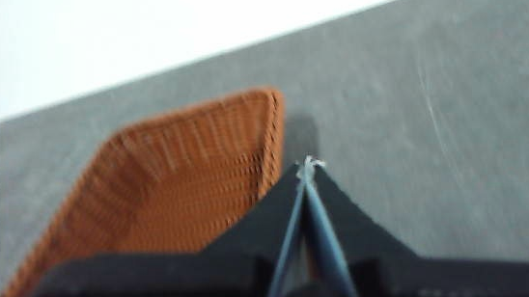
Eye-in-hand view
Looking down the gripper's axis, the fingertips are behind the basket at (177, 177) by 0.28 m.
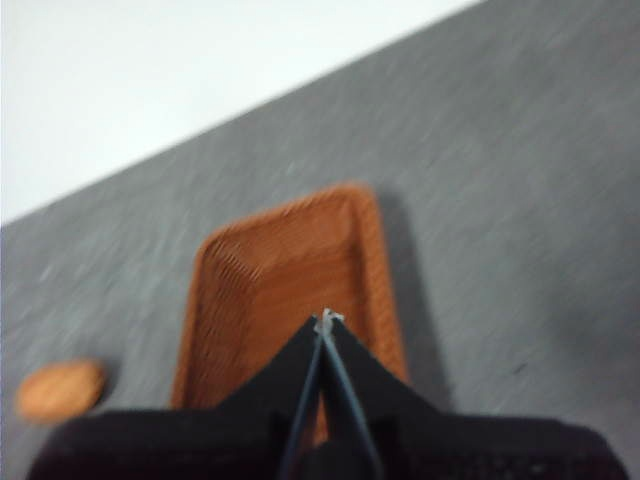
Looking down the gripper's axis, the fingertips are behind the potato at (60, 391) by 0.26 m.
